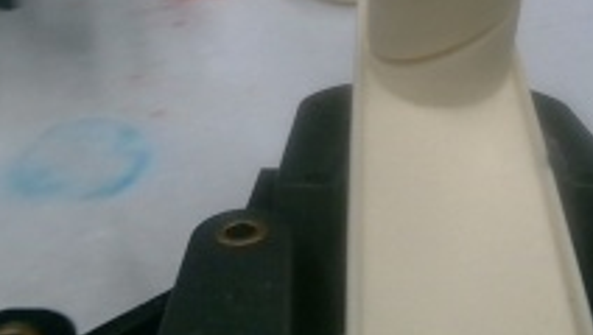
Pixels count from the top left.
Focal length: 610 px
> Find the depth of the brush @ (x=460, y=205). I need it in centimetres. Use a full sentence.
The estimated depth of the brush @ (x=460, y=205) from the camera is 8.1 cm.
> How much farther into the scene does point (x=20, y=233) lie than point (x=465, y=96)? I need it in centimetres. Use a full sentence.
Relative to the camera, point (x=20, y=233) is deeper than point (x=465, y=96) by 13.8 cm.
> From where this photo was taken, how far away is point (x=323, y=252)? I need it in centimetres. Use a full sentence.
The estimated depth of point (x=323, y=252) from the camera is 7.9 cm.
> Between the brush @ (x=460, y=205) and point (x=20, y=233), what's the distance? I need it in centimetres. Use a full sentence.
The brush @ (x=460, y=205) and point (x=20, y=233) are 18.9 cm apart.
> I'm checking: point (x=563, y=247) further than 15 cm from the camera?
No
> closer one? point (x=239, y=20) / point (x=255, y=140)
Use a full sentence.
In this photo, of point (x=239, y=20) and point (x=255, y=140), the one closer to the camera is point (x=255, y=140).
